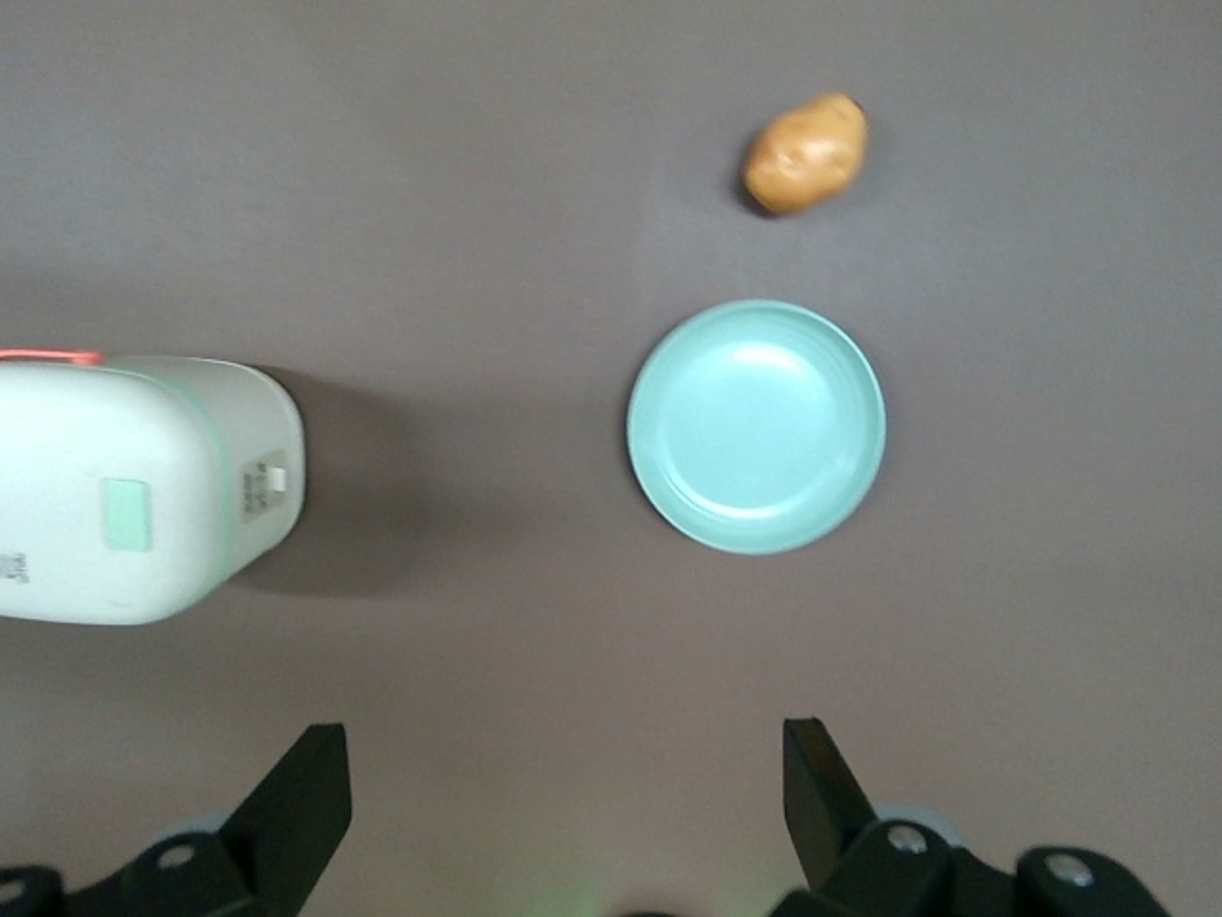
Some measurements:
[request] Any idea which is longer in real life, the potato or the pale green plate seen at (757,419)?
A: the pale green plate
B: the potato
[reply] A
[request] Which horizontal direction in the frame leads the pale green button to the pale green plate seen at (757,419)?
A: right
B: left
[reply] A
[request] So in this shot, is the potato right or left of the pale green button?
A: left
B: right
[reply] B
[request] Which way, up or down in the image, would the pale green plate seen at (757,419) have to slide to end up at the potato?
A: down
B: up
[reply] B
[request] which way does the potato move in the image to get to the pale green button, up or down?
A: down
B: up
[reply] A
